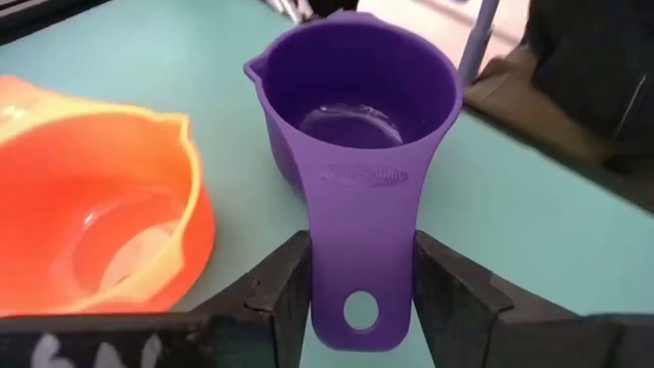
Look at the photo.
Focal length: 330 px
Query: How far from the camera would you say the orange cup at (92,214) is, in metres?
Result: 0.145m
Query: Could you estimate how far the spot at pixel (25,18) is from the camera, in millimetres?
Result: 207mm
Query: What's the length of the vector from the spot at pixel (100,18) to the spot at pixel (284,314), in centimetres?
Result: 25.3cm
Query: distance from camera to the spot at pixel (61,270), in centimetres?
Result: 13.2cm
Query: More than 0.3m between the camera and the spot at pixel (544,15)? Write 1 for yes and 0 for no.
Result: 1
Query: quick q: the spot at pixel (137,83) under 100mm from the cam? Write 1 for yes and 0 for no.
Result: 0
